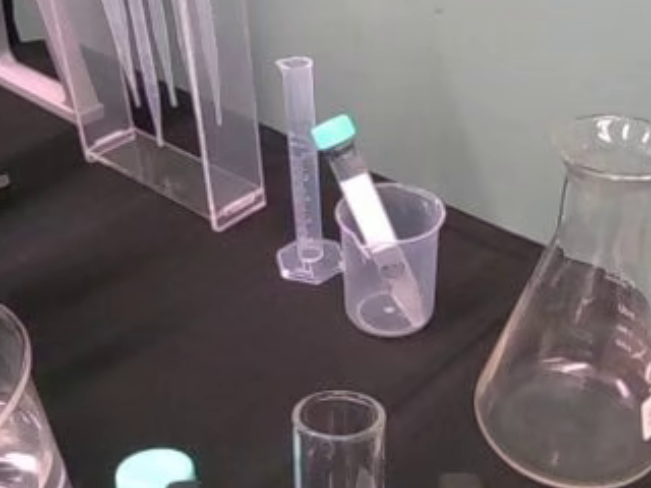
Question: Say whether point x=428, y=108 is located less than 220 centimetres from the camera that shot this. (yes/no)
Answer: Yes

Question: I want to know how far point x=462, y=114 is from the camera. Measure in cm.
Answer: Around 85 centimetres

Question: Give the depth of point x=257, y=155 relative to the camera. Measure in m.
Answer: Around 0.53 metres

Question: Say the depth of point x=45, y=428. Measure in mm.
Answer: Around 286 millimetres

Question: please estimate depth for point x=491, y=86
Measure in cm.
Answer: Around 81 centimetres

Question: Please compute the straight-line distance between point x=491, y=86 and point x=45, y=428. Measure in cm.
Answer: Around 63 centimetres

